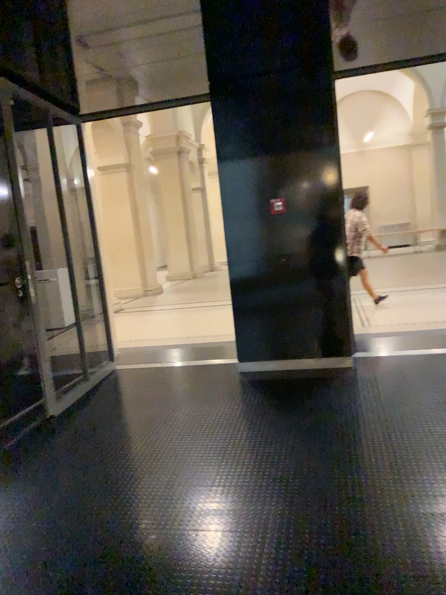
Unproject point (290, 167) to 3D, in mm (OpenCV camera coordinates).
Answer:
(567, -1094, 4215)

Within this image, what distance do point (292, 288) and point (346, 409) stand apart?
1251mm

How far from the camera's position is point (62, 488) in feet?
9.55

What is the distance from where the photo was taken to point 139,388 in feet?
14.2

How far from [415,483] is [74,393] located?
2.78 m

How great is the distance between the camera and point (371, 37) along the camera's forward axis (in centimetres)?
336

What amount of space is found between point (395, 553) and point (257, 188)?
3016 mm

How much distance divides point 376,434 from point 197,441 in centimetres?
114

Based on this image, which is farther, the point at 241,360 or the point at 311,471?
the point at 241,360

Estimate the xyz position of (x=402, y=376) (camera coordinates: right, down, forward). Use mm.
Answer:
(1420, 644, 3943)

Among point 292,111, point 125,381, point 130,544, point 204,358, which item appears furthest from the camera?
point 204,358

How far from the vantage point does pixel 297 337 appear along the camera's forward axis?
440 cm

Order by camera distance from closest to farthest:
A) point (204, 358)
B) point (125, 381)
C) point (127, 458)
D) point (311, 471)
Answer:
point (311, 471), point (127, 458), point (125, 381), point (204, 358)

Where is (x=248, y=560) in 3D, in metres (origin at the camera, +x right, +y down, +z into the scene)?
(0.11, 1.13, 2.12)

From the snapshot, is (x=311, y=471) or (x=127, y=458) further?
(x=127, y=458)

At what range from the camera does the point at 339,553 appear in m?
2.09

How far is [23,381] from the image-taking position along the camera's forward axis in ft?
12.8

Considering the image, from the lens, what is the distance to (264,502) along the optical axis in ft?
8.23

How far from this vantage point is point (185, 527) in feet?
7.83

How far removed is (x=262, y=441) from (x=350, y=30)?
2792 mm

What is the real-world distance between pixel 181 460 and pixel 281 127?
2.79m

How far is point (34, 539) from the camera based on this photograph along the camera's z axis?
246 centimetres

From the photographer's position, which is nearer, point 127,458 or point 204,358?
point 127,458
